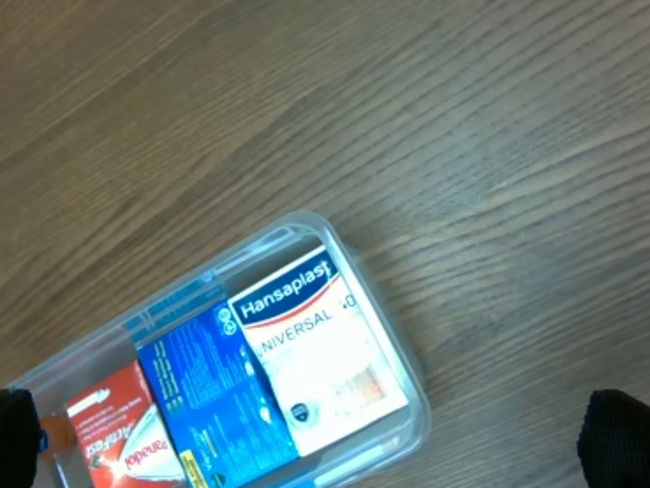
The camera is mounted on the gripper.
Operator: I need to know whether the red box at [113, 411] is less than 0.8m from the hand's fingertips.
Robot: Yes
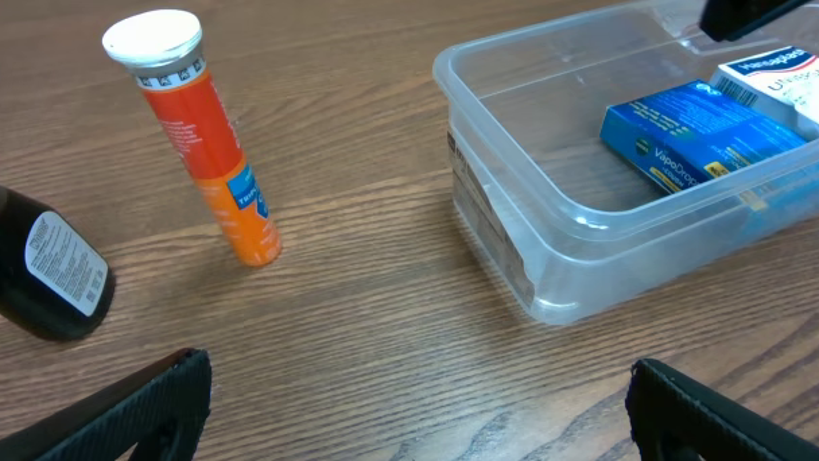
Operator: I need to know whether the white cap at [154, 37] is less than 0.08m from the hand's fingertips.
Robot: No
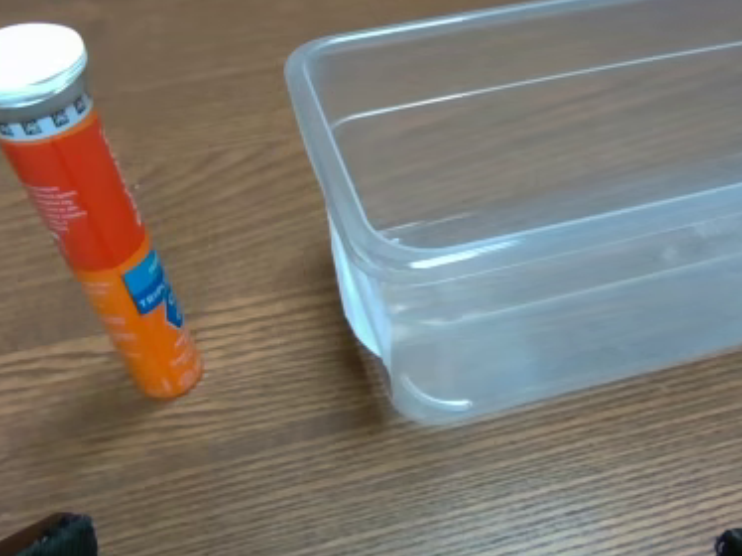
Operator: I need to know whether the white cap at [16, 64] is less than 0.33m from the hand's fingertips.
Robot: Yes
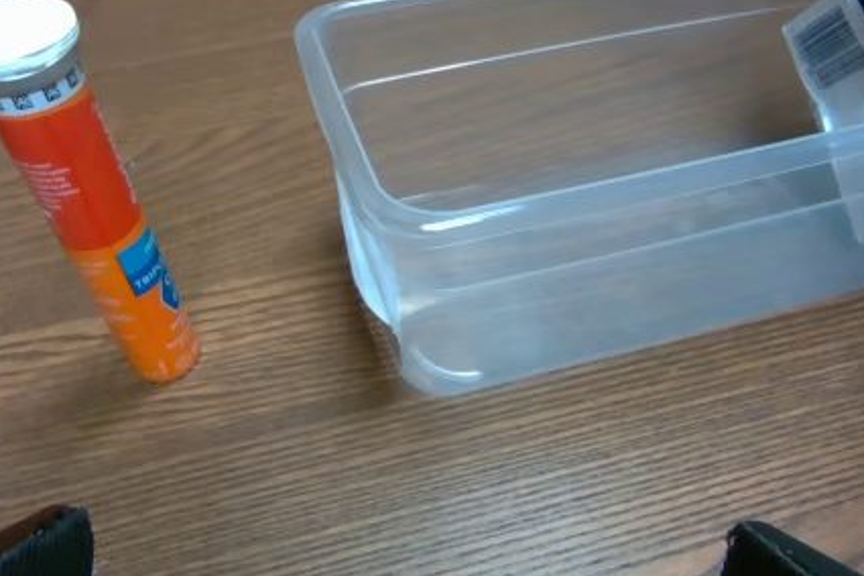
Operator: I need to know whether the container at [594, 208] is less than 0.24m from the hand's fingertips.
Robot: Yes
